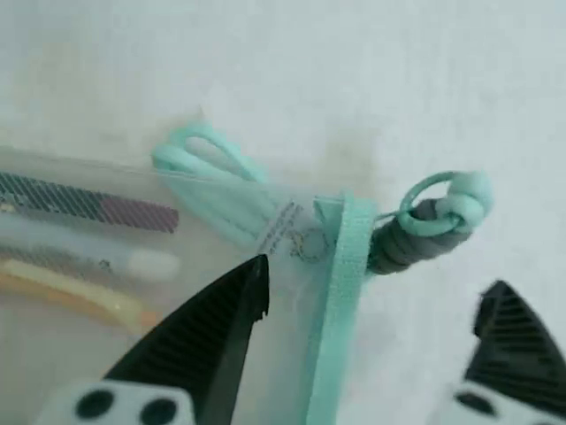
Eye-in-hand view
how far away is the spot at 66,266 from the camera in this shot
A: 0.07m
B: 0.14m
B
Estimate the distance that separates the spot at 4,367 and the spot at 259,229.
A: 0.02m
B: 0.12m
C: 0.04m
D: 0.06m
B
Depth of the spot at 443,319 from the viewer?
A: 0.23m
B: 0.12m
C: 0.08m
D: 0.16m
D
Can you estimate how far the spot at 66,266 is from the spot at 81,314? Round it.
0.02m
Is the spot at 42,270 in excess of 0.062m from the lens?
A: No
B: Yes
B
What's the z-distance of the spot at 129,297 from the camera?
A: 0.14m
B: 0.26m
A
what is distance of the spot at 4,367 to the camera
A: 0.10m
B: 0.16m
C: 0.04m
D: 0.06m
B
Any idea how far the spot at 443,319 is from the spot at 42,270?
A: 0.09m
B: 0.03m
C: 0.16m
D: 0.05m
C
